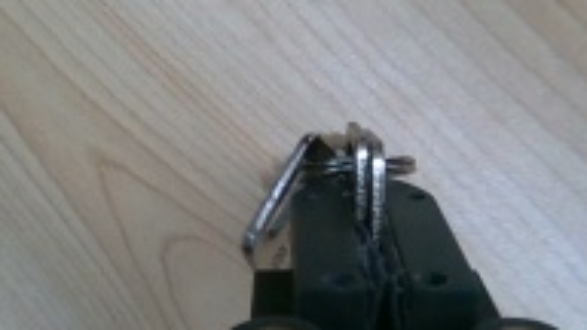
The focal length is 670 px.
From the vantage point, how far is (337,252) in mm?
90

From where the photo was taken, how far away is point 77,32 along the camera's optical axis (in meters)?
0.19

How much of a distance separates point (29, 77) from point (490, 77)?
0.13m

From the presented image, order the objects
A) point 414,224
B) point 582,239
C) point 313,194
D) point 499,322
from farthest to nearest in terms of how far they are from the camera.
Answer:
point 582,239 → point 313,194 → point 414,224 → point 499,322

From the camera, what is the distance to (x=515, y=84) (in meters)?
0.18

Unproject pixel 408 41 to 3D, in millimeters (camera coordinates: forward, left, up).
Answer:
(182, -31, 33)

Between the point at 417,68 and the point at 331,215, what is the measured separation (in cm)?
8.7

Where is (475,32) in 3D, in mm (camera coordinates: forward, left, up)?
(181, -50, 36)

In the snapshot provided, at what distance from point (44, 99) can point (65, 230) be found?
37 mm

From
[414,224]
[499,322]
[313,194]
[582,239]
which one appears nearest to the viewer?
[499,322]

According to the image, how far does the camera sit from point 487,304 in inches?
3.23

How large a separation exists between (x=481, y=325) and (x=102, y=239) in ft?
0.40

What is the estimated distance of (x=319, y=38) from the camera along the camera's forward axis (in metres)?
0.18

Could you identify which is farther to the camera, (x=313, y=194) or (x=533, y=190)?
(x=533, y=190)

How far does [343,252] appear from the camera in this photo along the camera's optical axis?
0.09m

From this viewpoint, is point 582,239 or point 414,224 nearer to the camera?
point 414,224

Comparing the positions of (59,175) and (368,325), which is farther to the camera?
(59,175)

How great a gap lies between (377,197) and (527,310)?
3.45 inches

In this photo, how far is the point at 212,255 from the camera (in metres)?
0.17

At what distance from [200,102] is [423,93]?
60 mm

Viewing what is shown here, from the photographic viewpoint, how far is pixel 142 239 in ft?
0.57

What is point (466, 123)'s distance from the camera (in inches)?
6.95

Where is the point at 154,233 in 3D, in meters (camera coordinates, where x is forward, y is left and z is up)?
(0.174, 0.036, -0.018)
